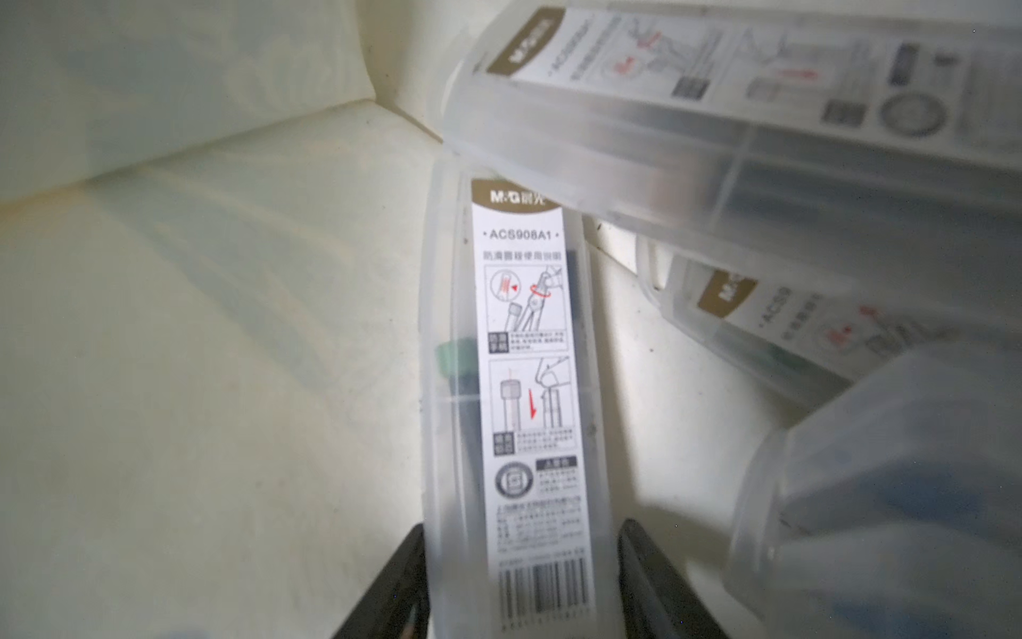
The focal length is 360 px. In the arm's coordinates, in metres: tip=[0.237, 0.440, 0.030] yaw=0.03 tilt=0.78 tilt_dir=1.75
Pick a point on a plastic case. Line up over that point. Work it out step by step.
Plastic case: at (520, 387)
Spot straight below the gripper: (517, 535)
Error right in the picture ~ 0.002 m
Error up in the picture ~ 0.035 m
Picture right, in the arm's axes = (cos(yaw), sin(yaw)) = (cos(0.03), sin(0.03)) = (1.000, 0.030)
Picture up, in the arm's axes = (-sin(yaw), cos(yaw)) = (-0.030, 1.000)
Move = error right * picture right + error up * picture up = 0.002 * (1.000, 0.030) + 0.035 * (-0.030, 1.000) = (0.001, 0.035) m
New position = tip + move = (0.237, 0.440) + (0.001, 0.035) = (0.238, 0.475) m
Length of the move = sqrt(0.001**2 + 0.035**2) = 0.035 m
Lined up already (within 0.02 m)? 0.035 >= 0.02, so no
